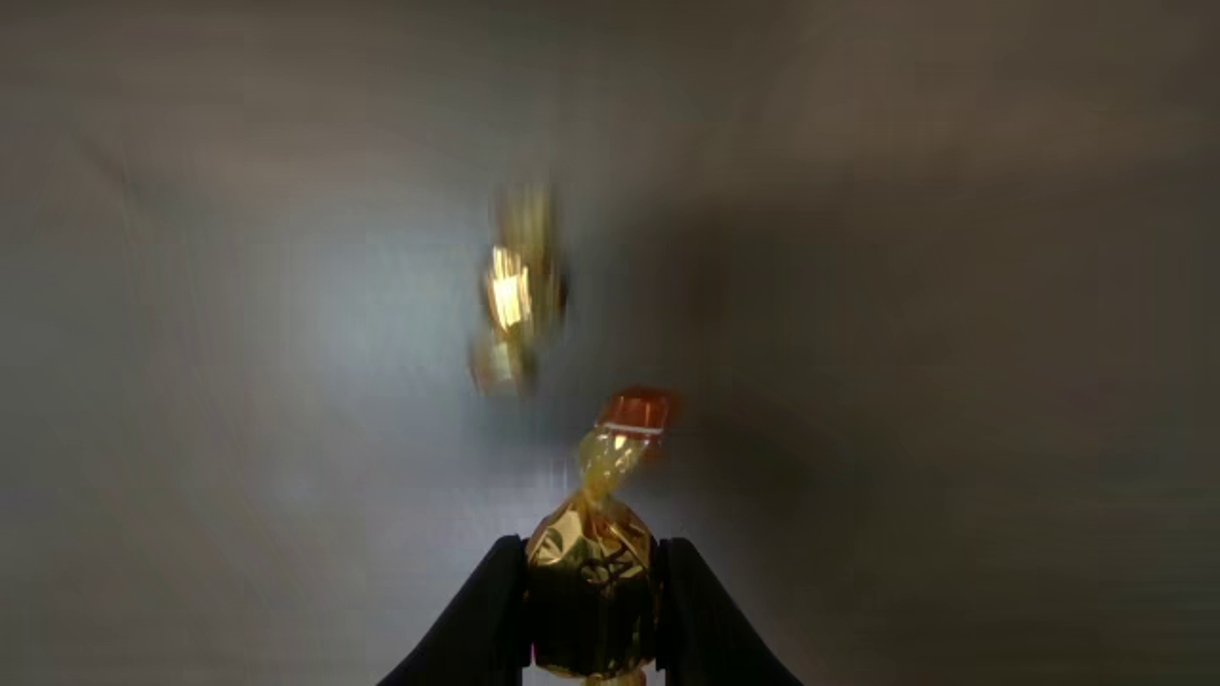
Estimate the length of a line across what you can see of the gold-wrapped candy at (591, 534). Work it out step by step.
Real span ≈ 1.7 cm
Edges: (535, 531), (651, 538)
Span in the image = sqrt((651 - 535)^2 + (538 - 531)^2) = 116 px
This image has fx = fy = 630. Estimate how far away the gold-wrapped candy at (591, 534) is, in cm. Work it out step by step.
Depth = focal length * real span / span in the image = 630 * 1.7 / 116 = 9.2 cm
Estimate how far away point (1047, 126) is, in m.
0.182
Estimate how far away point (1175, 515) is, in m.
0.188
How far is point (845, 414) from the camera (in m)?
0.187
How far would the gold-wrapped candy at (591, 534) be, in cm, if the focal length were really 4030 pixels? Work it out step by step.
Depth = focal length * real span / span in the image = 4030 * 1.7 / 116 = 59.1 cm
